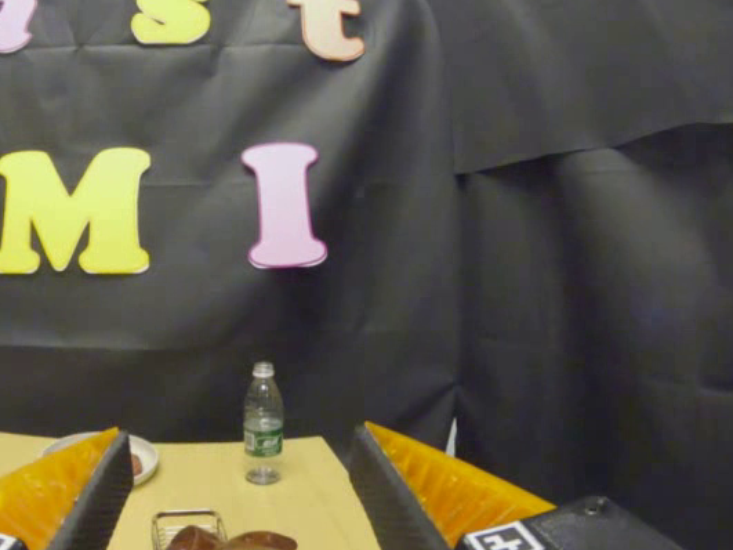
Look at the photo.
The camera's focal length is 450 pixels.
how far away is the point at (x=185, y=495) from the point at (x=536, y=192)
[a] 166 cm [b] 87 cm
b

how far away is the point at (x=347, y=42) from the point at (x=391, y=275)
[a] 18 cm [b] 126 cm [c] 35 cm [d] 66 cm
d

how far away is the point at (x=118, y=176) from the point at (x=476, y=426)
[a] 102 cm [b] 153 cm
a

